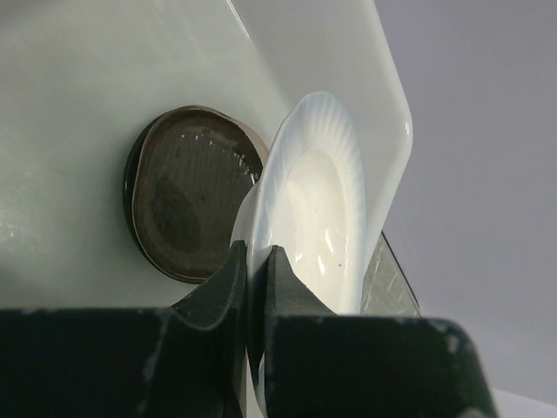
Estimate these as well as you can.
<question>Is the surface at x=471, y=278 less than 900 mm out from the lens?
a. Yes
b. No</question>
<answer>a.</answer>
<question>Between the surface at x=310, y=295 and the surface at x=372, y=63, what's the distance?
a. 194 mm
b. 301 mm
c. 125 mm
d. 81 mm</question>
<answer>b.</answer>
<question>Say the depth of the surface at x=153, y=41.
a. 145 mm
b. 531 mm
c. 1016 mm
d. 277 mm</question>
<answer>d.</answer>
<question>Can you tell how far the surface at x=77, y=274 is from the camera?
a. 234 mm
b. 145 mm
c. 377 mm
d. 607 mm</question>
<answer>a.</answer>
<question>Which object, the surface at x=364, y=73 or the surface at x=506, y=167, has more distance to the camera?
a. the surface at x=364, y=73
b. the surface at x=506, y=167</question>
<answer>b.</answer>
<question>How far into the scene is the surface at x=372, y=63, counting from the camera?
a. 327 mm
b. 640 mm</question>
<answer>a.</answer>
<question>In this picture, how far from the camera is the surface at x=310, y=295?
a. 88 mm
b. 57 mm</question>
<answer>a.</answer>
